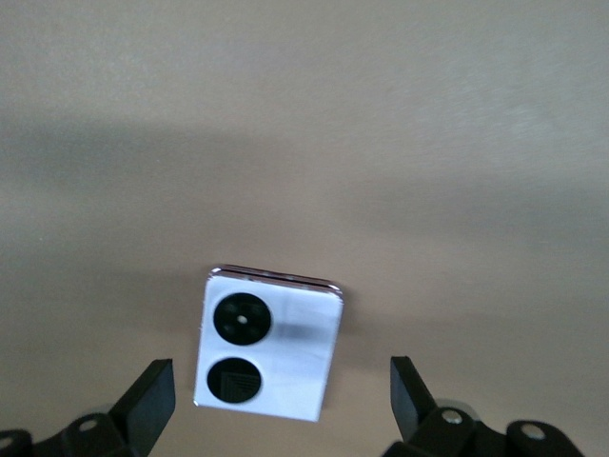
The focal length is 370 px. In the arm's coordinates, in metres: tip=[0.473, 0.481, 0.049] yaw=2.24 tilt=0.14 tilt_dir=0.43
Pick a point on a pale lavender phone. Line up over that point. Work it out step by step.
Pale lavender phone: at (268, 353)
Going straight down, the gripper lands at: (288, 324)
Offset right in the picture ≈ -0.011 m
Offset up in the picture ≈ -0.018 m
Picture right, in the arm's axes = (cos(yaw), sin(yaw)) = (cos(2.24), sin(2.24)) = (-0.620, 0.784)
Picture up, in the arm's axes = (-sin(yaw), cos(yaw)) = (-0.784, -0.620)
Move = offset right × picture right + offset up × picture up = -0.011 × (-0.620, 0.784) + (-0.018) × (-0.784, -0.620) = (0.021, 0.003) m
Goal = tip + move = (0.473, 0.481) + (0.021, 0.003) = (0.494, 0.484) m
Length of the move = √(0.021² + 0.003²) = 0.021 m
Already lined up (within 0.02 m)? 0.021 ≥ 0.02, so no
